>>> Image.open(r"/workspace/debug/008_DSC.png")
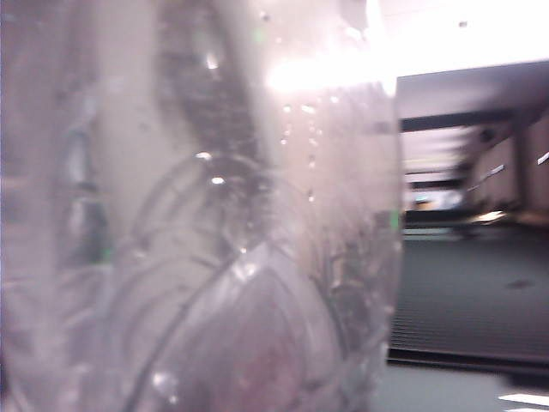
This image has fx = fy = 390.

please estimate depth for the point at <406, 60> Roughly 14.7 feet
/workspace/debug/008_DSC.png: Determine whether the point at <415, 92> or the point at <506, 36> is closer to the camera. The point at <506, 36>
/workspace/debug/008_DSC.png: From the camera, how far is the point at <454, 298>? Roughly 7.8 feet
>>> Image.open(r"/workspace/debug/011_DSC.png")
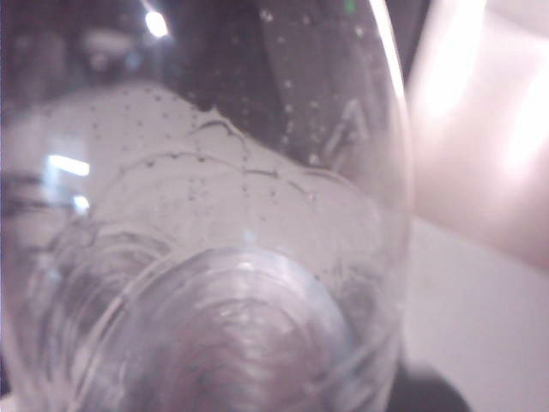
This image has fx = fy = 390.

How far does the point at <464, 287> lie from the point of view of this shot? Roughly 1.0 feet
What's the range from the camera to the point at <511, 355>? Roughly 0.8 feet
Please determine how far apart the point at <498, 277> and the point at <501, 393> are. Roughly 0.3 feet
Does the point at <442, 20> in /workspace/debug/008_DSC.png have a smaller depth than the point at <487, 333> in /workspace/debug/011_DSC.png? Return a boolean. False
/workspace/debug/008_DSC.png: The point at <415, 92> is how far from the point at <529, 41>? Roughly 4.3 feet
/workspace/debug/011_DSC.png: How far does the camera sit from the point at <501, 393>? Roughly 0.8 feet
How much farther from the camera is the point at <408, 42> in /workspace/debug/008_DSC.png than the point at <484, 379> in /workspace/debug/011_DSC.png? 14.0 feet
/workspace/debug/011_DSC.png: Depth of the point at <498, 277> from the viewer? Roughly 1.0 feet
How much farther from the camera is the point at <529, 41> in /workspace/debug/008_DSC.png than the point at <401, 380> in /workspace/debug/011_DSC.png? 12.7 feet
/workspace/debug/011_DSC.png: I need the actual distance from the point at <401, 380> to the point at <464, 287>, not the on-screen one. Roughly 0.3 feet
